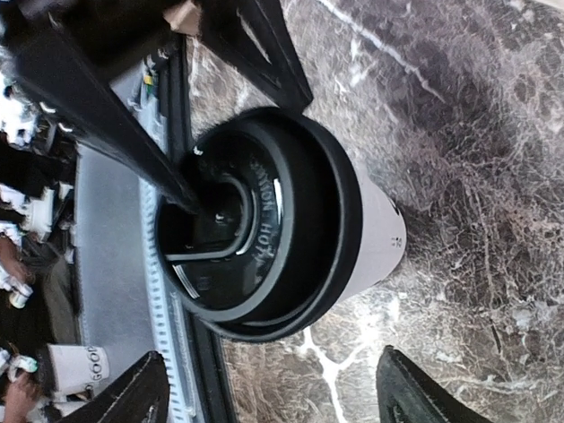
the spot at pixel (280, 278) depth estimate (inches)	3.2
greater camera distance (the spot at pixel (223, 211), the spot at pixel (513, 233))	spot at pixel (513, 233)
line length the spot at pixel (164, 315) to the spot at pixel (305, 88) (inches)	12.2
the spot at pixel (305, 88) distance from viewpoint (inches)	4.5
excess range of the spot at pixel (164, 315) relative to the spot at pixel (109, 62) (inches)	8.7
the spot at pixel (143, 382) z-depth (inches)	2.8
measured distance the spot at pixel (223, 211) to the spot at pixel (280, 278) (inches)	1.3
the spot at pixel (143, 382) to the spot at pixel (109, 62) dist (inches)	4.9
